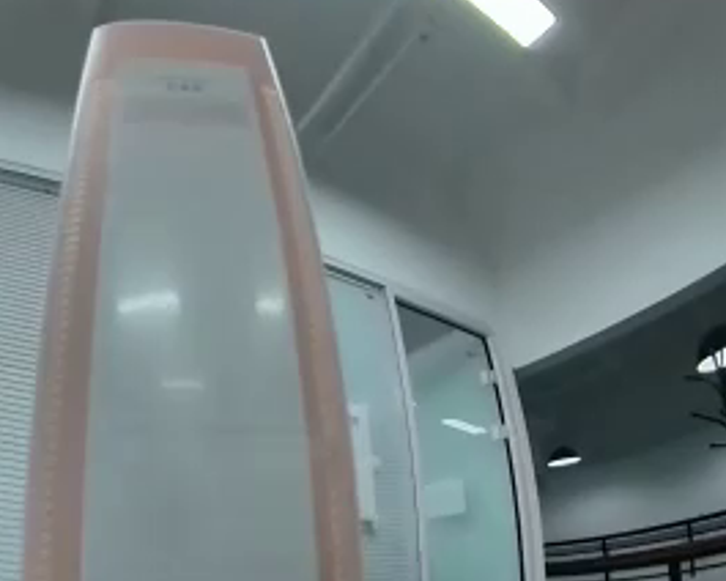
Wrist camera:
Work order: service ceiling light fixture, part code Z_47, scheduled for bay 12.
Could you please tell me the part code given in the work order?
The part code is Z_47.

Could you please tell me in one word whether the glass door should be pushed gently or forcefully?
Gently

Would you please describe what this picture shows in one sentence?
A tall, pale panel with pinkish edges stands close to the camera in an indoor space, with glass partitions, a lit ceiling light, hanging lamps and a dark railing behind it.

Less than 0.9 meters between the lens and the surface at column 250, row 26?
no

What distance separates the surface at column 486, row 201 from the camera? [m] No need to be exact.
roughly 3.4 meters

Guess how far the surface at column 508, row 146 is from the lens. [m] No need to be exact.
roughly 3.2 meters

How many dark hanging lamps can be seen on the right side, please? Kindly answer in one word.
Two

